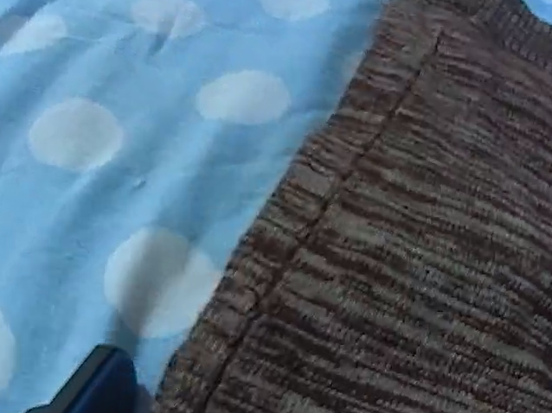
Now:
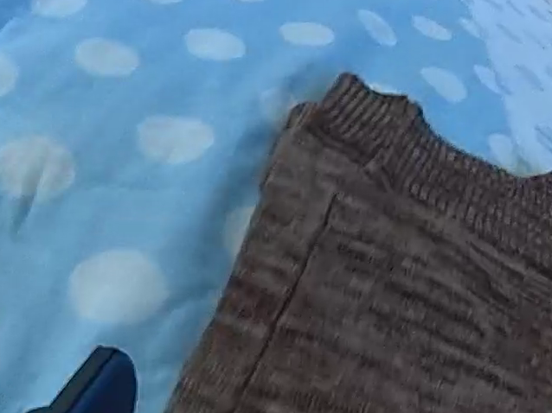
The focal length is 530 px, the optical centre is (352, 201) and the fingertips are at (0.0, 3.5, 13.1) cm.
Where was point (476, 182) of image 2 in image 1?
out of view
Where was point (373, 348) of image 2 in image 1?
[483, 143]
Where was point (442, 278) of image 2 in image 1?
[544, 102]
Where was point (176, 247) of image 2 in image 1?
[298, 70]
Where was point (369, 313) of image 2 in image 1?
[478, 116]
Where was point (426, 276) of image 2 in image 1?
[530, 96]
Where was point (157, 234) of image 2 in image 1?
[280, 61]
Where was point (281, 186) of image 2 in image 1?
[394, 23]
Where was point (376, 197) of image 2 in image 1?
[480, 40]
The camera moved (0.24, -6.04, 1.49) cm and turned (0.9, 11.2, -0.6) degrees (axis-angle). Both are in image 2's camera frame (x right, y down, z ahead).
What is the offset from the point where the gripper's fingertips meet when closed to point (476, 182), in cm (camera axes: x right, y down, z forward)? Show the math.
In image 1: out of view, so can't triangulate
Depth ≈ 24.3 cm
Right of the camera = (x - centre x) × depth / focal length = (476 - 352) × 24.3 / 530 = 5.7 cm
Down from the camera = (y - centre y) × depth / focal length = (182 - 201) × 24.3 / 530 = -0.9 cm
Offset = (right, down, depth) - fingertips = (5.7, -0.9, 24.3) - (0.0, 3.5, 13.1) = (5.7, -4.4, 11.2) cm
Between the fingers? no
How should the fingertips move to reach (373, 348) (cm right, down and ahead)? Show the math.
In image 1: (483, 143)
Lens distortion: small
With the camera's turn undone = (483, 143) rotated by (-0.9, -11.2, 0.6) degrees = (377, 154)
Disparity in y = 154 - 348 = -194 px
Pixels from centre = 154 - 201 = -47 px
Depth = (focal length × move down - pixels from centre × move ahead) / disparity = (530 × (-6.04) - (-47) × 1.49) / (-194) = (-3201.2 - (-70.03)) / (-194) = -3131.17 / (-194) = 16.1 cm
Right of the camera = (x - centre x) × depth / focal length = (373 - 352) × 16.1 / 530 = 0.6 cm
Down from the camera = (y - centre y) × depth / focal length = (348 - 201) × 16.1 / 530 = 4.5 cm
Offset = (right, down, depth) - fingertips = (0.6, 4.5, 16.1) - (0.0, 3.5, 13.1) = (0.6, 1.0, 3.0) cm
Between the fingers? no
